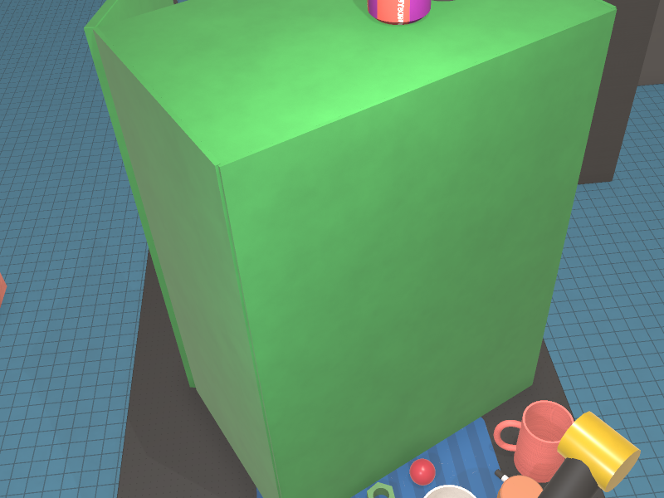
depth of the mug at (x=532, y=448)
Reply in plain English. Seen from the camera, the mug at (x=532, y=448) lies at a depth of 108.7 centimeters.
Distance of the ball at (x=422, y=471) from the lens? Reply in plain English. Seen from the camera, the ball at (x=422, y=471) lies at a depth of 111.7 centimeters.
Please determine how far apart the ball at (x=422, y=471) and the mug at (x=532, y=448) are. Reply in plain English. From the ball at (x=422, y=471) to the mug at (x=532, y=448) it is 16.4 centimeters.
